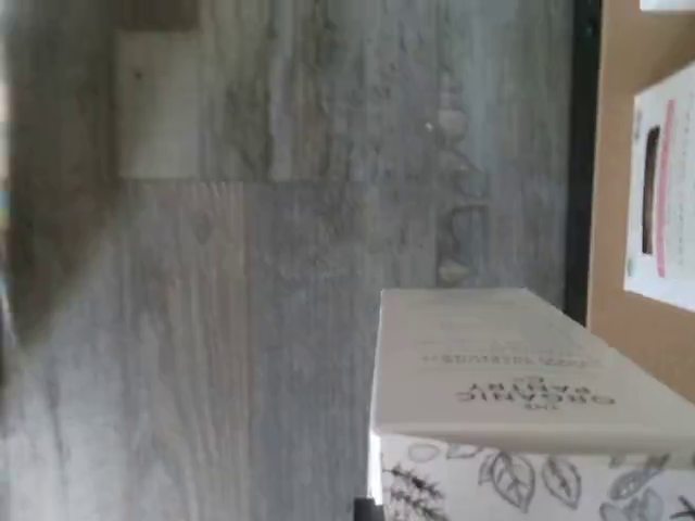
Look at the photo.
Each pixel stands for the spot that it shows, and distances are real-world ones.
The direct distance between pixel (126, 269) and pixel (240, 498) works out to 20 centimetres.
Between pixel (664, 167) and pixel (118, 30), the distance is 39 centimetres.
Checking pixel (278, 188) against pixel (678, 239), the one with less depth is pixel (678, 239).
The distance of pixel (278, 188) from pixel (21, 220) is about 20 centimetres.
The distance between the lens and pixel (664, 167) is 35 centimetres.
